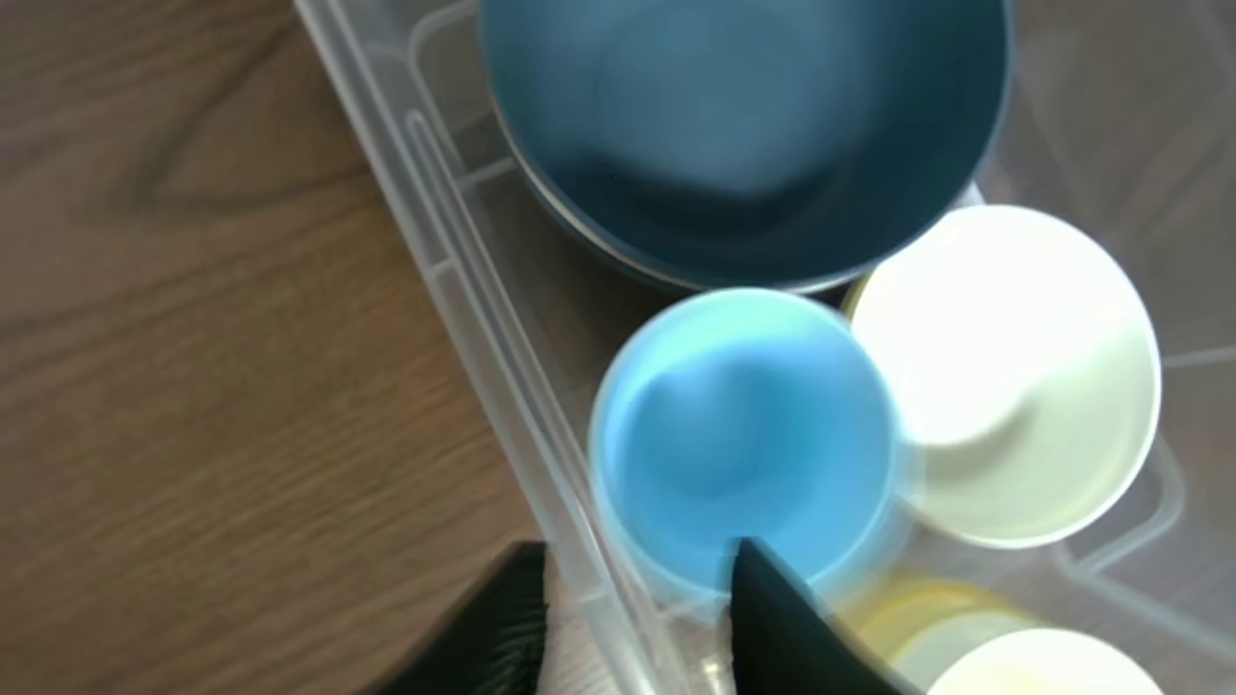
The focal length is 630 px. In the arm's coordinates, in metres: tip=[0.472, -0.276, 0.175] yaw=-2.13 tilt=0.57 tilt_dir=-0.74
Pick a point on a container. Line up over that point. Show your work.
Container: pixel (543, 311)
Going straight down, the gripper lands at: (590, 511)
Error right in the picture ~ -0.014 m
Error up in the picture ~ 0.068 m
Picture right, in the arm's axes = (cos(yaw), sin(yaw)) = (cos(-2.13), sin(-2.13)) = (-0.531, -0.848)
Picture up, in the arm's axes = (-sin(yaw), cos(yaw)) = (0.848, -0.531)
Move = error right * picture right + error up * picture up = -0.014 * (-0.531, -0.848) + 0.068 * (0.848, -0.531) = (0.065, -0.024) m
New position = tip + move = (0.472, -0.276) + (0.065, -0.024) = (0.537, -0.300) m
Length of the move = sqrt(0.065**2 + (-0.024)**2) = 0.069 m
Lined up to begin with (within 0.02 m)? 0.069 >= 0.02, so no
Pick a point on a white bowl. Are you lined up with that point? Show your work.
White bowl: pixel (1007, 334)
Going straight down, the gripper lands at: (590, 511)
Error right in the picture ~ 0.181 m
Error up in the picture ~ 0.058 m
Picture right, in the arm's axes = (cos(yaw), sin(yaw)) = (cos(-2.13), sin(-2.13)) = (-0.531, -0.848)
Picture up, in the arm's axes = (-sin(yaw), cos(yaw)) = (0.848, -0.531)
Move = error right * picture right + error up * picture up = 0.181 * (-0.531, -0.848) + 0.058 * (0.848, -0.531) = (-0.047, -0.184) m
New position = tip + move = (0.472, -0.276) + (-0.047, -0.184) = (0.425, -0.460) m
Length of the move = sqrt((-0.047)**2 + (-0.184)**2) = 0.190 m
Lined up (within 0.02 m)? 0.190 >= 0.02, so no
